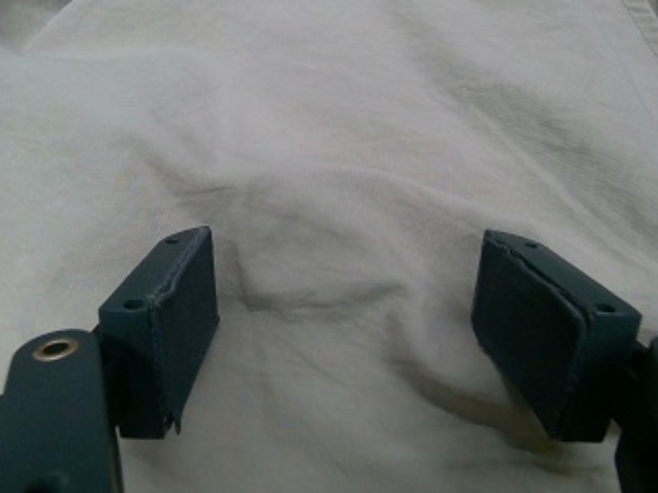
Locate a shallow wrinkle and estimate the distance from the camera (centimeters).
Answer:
[338, 298], 11.3 centimeters

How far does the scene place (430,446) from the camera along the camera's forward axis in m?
0.100

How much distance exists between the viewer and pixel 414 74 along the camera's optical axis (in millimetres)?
149

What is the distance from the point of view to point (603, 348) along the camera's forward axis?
0.069 meters

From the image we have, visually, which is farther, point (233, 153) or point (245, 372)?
point (233, 153)

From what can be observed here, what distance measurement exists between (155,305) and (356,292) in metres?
0.055

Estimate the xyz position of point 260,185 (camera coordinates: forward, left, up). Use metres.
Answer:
(0.122, 0.019, 0.017)

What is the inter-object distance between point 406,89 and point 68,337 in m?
0.122

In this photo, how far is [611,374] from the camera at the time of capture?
0.070 metres

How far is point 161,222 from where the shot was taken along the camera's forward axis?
13.0 cm

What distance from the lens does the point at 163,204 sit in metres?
0.130

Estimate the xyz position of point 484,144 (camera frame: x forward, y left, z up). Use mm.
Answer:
(136, -46, 31)

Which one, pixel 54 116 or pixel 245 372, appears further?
pixel 54 116

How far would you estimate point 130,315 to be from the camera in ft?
0.219

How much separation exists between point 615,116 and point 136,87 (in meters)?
0.150

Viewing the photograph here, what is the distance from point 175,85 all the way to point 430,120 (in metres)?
0.084

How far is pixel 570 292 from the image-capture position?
73 mm

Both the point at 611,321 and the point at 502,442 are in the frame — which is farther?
the point at 502,442
